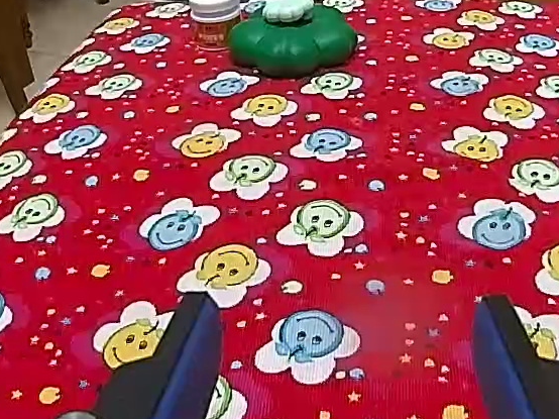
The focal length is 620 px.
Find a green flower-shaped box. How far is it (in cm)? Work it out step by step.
Pixel: (297, 37)
Opposite edges: (229, 52), (348, 22)
Apparent size = sqrt((348 - 229)**2 + (52 - 22)**2) = 123 px
Real size ~ 9.0 cm
Distance = focal length * real size / apparent size = 620 * 9.0 / 123 = 45.4 cm
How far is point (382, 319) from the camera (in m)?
0.25
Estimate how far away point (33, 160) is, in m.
0.35
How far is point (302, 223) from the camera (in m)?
0.30
